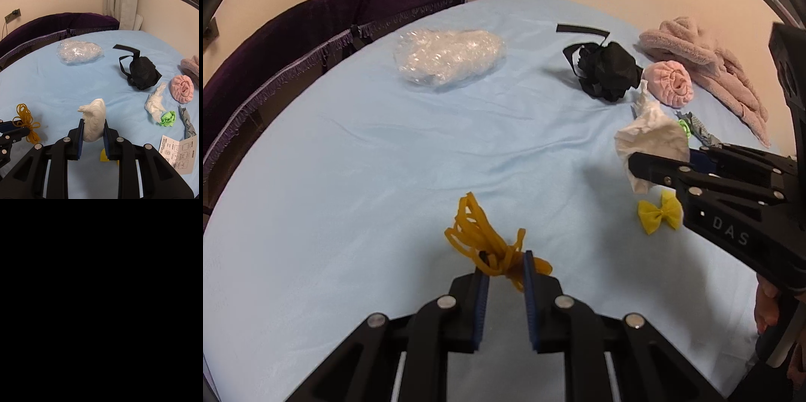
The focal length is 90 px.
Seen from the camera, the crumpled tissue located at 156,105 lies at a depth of 17.2 cm.
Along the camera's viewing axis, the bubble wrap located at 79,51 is 25.8 cm out.
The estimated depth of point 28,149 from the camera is 14.2 cm.
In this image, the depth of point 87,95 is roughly 22.2 cm.
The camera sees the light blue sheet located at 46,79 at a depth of 25.0 cm.
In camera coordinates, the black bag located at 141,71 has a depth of 18.0 cm.
